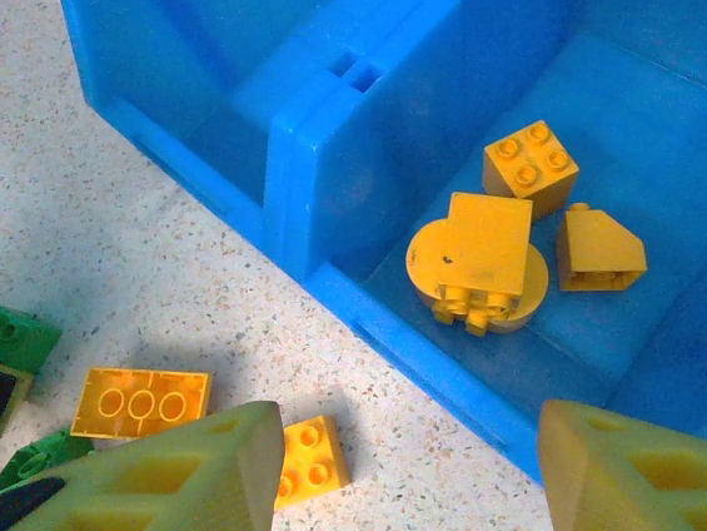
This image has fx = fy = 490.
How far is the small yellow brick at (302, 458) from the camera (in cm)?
20.5
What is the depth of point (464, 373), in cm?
18.2
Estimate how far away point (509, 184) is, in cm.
22.2
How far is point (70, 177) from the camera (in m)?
0.31
